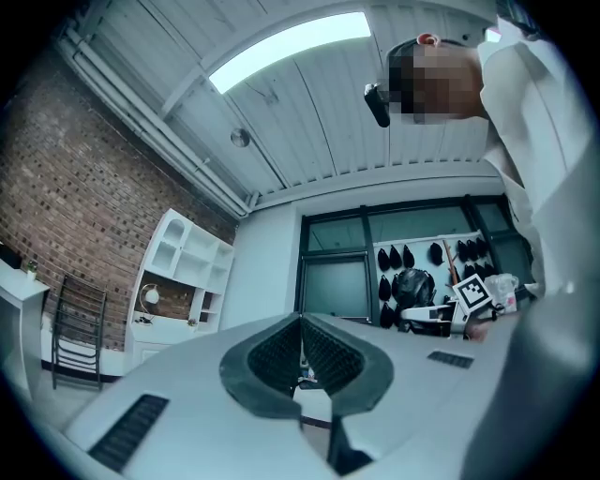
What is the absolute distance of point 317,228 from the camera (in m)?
2.426

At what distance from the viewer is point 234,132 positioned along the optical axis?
43.43 inches

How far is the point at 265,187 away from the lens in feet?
7.740

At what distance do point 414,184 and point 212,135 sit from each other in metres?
2.813

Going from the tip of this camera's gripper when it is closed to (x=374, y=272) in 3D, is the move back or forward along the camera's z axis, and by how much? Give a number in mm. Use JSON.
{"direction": "forward", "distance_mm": 1471}

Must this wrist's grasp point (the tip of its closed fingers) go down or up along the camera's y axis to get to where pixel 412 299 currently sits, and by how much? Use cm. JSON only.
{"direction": "down", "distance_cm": 7.8}

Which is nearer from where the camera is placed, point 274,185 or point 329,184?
point 329,184

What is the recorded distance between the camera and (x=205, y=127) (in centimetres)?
134.0

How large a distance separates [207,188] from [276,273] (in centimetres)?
160.6

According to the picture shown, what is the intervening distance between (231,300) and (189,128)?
2.481 meters

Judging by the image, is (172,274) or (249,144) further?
(249,144)

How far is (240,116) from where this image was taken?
49.67 inches

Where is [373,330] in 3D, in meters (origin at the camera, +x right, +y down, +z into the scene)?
(0.044, 0.054, 0.073)

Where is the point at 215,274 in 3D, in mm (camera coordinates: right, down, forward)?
(-1282, 490, 1907)

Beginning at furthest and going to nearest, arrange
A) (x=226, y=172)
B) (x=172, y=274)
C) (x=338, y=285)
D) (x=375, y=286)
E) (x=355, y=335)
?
1. (x=226, y=172)
2. (x=338, y=285)
3. (x=375, y=286)
4. (x=172, y=274)
5. (x=355, y=335)

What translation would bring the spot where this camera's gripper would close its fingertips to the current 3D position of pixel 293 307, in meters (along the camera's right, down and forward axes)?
(-0.098, 0.801, 1.636)

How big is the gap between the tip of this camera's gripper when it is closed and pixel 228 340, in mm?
67

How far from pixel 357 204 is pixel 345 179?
0.434 meters

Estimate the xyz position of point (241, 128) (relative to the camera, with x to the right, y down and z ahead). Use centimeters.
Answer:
(-57.9, -110.0, 110.6)

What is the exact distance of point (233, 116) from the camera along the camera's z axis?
4.130ft

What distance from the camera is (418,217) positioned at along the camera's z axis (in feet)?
5.637

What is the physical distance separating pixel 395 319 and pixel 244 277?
205.8cm

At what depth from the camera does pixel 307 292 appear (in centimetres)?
189.1

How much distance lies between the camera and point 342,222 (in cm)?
226.7

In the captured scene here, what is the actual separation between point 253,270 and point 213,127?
2.022 meters

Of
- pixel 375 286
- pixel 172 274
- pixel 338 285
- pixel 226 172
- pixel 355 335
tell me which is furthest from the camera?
pixel 226 172
